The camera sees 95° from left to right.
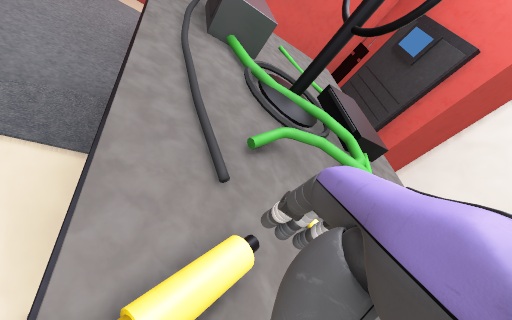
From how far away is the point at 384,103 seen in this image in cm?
248.1

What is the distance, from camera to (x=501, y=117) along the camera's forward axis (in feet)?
6.96

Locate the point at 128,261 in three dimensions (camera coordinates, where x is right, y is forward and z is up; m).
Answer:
(-0.148, 0.274, -0.118)

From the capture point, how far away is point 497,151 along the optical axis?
2.08 meters

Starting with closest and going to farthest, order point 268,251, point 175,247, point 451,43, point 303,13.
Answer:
1. point 175,247
2. point 268,251
3. point 451,43
4. point 303,13

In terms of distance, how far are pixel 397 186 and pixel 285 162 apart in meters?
0.51

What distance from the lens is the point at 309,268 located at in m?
0.08

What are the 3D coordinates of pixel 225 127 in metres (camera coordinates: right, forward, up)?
(-0.070, 0.540, 0.075)

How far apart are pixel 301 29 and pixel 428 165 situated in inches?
82.21

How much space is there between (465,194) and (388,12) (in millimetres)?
2201

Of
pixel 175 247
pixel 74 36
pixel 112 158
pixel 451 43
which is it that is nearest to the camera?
pixel 175 247

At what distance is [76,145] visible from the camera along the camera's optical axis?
3.621 ft

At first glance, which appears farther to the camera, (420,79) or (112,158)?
(420,79)

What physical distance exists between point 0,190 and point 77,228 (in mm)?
950

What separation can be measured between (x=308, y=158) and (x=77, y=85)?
4.492ft

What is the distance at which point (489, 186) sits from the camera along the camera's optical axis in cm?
207.2

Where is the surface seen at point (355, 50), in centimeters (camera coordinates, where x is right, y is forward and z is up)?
(130.5, 308.7, 143.6)

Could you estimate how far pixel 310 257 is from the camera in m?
0.08

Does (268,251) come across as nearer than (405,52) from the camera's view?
Yes

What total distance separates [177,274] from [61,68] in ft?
5.22

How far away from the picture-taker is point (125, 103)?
0.41 meters

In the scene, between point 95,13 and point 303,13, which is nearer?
point 95,13

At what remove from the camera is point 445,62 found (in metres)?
2.09
